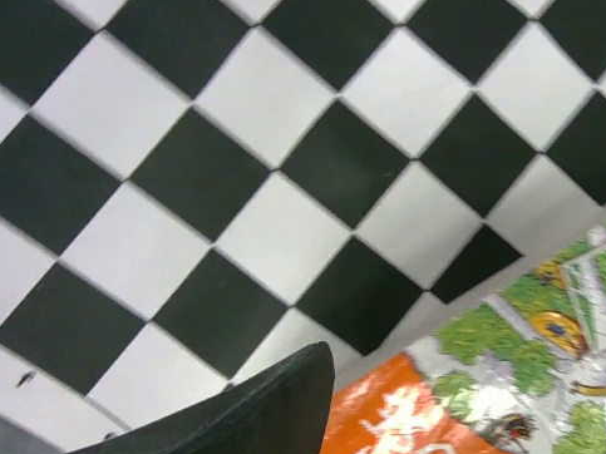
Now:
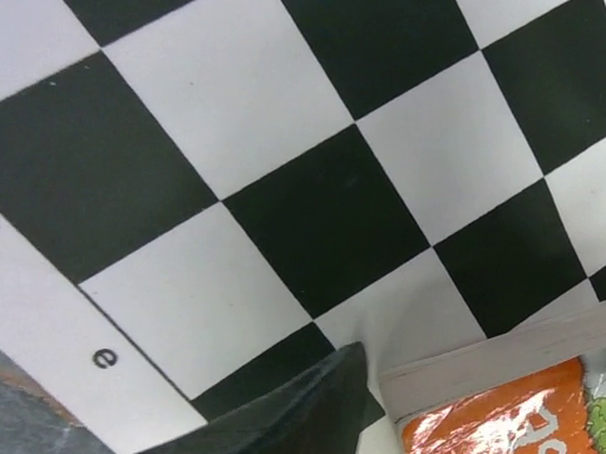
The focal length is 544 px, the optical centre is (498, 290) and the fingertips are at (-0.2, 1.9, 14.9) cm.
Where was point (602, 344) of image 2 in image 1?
[417, 337]
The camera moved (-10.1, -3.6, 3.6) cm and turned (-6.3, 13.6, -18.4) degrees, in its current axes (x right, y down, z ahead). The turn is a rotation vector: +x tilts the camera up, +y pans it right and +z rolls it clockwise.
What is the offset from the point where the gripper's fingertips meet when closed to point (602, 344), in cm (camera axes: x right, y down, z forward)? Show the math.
Same point in image 1: (417, 337)
Lens distortion: small
Without the rotation = (417, 337) rotated by (6.3, -13.6, 18.4) degrees = (278, 227)
Disparity in x = 278 - 602 = -324 px
Pixels from centre = 278 - 498 = -220 px
Depth = (focal length · move right - pixels from centre · move ahead) / disparity = (544 · (-10.1) - (-220) · 3.6) / (-324) = (-5494.4 - (-792)) / (-324) = -4702.4 / (-324) = 14.5 cm
Right of the camera = (x - centre x) · depth / focal length = (602 - 498) · 14.5 / 544 = 2.8 cm
Down from the camera = (y - centre y) · depth / focal length = (344 - 290) · 14.5 / 544 = 1.4 cm
Offset = (right, down, depth) - fingertips = (2.8, 1.4, 14.5) - (-0.2, 1.9, 14.9) = (3.0, -0.5, -0.4) cm
Between the fingers? maybe
